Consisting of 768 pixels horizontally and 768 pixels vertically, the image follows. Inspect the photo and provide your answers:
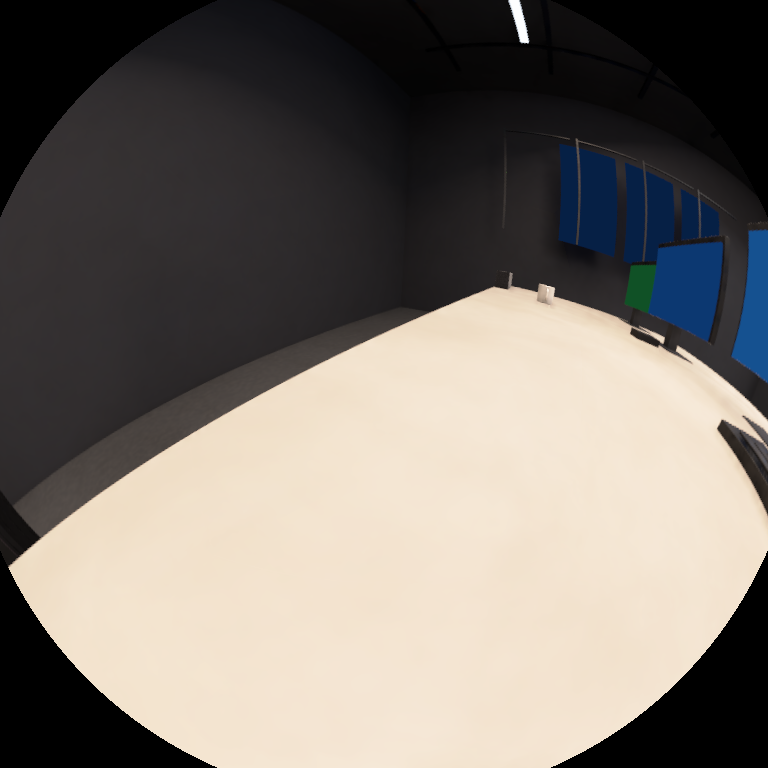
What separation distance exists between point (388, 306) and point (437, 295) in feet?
2.73

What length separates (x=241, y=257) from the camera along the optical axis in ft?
5.40

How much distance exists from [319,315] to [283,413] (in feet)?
8.85

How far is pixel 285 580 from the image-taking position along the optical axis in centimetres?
8.0

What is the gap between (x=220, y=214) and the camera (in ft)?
4.34

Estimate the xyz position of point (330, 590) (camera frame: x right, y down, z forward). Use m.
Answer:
(-0.022, 0.086, 0.079)

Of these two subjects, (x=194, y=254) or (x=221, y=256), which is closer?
(x=194, y=254)

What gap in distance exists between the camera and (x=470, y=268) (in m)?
3.44

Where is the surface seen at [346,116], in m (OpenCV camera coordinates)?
(-0.441, -3.143, 1.735)

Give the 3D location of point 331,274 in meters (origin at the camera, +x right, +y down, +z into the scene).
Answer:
(-0.595, -1.242, 2.636)

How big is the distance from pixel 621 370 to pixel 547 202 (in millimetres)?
3770

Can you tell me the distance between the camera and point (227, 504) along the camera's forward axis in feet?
0.36

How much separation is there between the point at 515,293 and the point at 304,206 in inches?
81.81

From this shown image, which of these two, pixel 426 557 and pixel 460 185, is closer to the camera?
pixel 426 557

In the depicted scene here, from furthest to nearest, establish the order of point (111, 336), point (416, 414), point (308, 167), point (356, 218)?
point (356, 218), point (308, 167), point (111, 336), point (416, 414)

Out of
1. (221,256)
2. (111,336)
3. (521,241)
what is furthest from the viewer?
(521,241)

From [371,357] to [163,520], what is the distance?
0.26 metres

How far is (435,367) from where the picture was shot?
27.6cm

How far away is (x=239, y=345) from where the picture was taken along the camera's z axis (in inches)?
75.37

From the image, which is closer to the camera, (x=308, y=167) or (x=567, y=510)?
(x=567, y=510)

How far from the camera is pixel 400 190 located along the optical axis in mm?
3184

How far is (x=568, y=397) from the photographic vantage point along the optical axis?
0.23 metres

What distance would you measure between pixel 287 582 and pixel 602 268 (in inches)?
166.55
